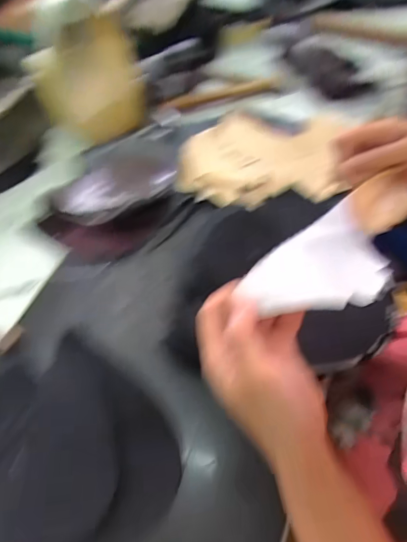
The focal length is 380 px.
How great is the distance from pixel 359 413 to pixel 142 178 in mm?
385

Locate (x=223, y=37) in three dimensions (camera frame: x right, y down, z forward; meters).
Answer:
(0.038, -0.454, 0.726)

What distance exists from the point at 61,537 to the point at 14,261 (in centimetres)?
32.2

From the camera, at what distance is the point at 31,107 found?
0.552 m

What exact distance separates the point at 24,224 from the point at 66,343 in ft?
0.680

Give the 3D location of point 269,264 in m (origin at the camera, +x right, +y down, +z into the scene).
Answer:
(0.045, -0.004, 0.257)

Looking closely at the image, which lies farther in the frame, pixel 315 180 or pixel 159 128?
pixel 159 128

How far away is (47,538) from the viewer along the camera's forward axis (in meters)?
0.331

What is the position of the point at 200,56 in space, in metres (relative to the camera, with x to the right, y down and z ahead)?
(-0.005, -0.416, 0.723)

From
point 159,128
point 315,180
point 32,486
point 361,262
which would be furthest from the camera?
point 159,128

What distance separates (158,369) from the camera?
0.397 m

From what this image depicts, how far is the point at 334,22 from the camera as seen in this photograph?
0.723m

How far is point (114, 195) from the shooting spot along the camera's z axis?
20.00 inches

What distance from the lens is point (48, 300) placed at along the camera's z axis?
444 millimetres

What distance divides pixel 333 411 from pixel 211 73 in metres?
0.595

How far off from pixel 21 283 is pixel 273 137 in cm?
40.9

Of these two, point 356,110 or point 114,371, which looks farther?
point 356,110

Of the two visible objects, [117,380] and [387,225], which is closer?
[387,225]

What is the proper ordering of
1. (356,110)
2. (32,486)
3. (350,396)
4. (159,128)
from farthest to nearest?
(356,110), (159,128), (350,396), (32,486)

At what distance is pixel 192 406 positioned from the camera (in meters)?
0.376

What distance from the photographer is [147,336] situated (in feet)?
1.351

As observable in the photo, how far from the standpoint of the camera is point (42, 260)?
0.492m

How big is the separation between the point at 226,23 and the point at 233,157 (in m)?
0.389
